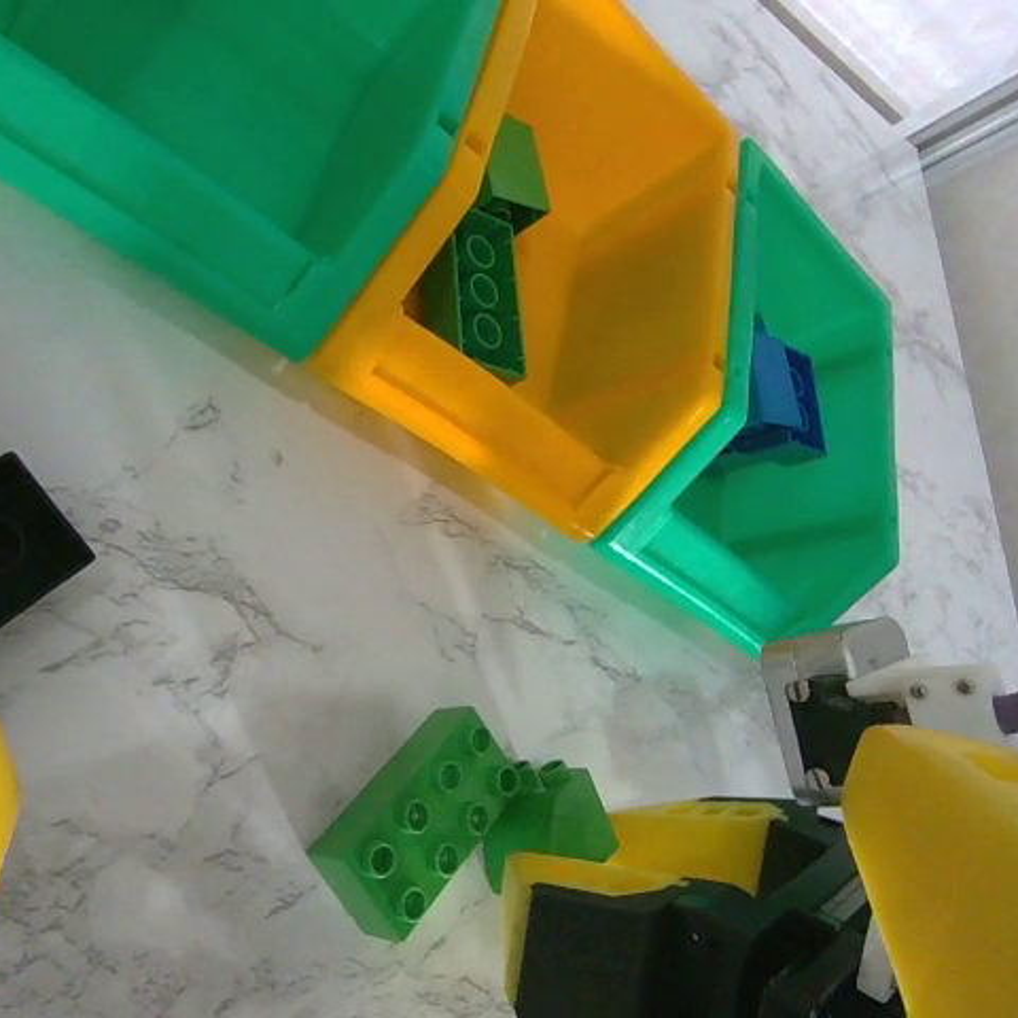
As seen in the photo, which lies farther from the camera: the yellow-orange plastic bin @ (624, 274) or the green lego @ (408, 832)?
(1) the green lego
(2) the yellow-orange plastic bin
(2) the yellow-orange plastic bin
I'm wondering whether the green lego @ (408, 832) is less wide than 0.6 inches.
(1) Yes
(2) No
(2) No
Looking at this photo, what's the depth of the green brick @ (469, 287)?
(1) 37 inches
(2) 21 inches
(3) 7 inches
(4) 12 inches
(4) 12 inches
